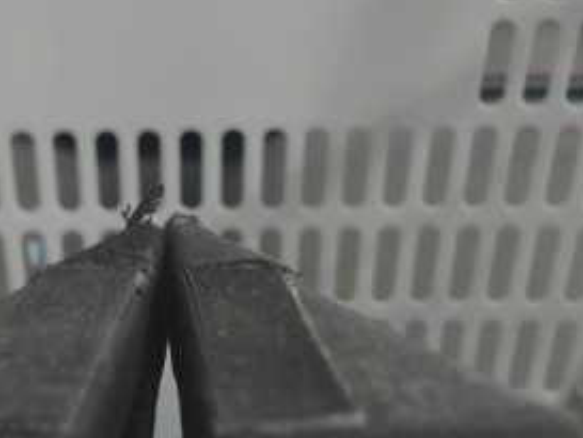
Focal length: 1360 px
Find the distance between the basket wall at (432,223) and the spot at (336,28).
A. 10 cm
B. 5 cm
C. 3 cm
A.
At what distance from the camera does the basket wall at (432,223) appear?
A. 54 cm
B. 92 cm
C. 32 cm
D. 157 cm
A.
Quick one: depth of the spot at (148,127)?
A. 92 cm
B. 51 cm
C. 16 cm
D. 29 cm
B.
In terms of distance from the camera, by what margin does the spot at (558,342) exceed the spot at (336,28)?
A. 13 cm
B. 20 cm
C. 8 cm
C.
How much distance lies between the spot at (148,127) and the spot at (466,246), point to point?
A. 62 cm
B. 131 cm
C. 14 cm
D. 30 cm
C.
